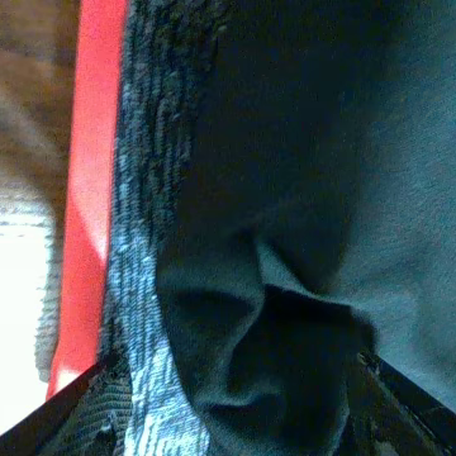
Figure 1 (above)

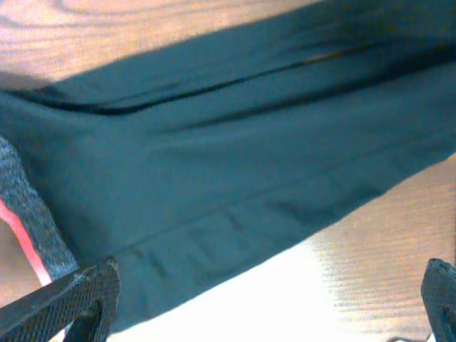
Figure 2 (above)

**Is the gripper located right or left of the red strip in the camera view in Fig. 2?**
right

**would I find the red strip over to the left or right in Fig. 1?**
left

